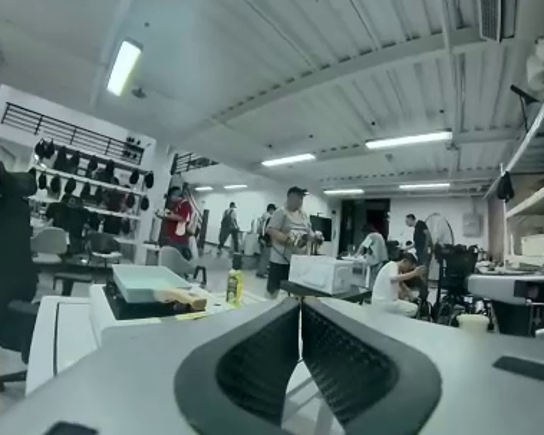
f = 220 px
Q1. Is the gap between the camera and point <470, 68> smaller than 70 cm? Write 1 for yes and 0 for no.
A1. 0

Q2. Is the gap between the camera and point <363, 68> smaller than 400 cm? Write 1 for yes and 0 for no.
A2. 1

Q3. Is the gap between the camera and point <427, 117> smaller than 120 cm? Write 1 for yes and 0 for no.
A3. 0

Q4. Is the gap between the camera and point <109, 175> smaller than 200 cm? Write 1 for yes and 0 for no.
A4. 0

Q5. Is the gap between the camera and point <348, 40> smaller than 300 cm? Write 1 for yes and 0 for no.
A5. 1

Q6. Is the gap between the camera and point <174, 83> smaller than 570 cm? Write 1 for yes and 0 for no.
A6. 1

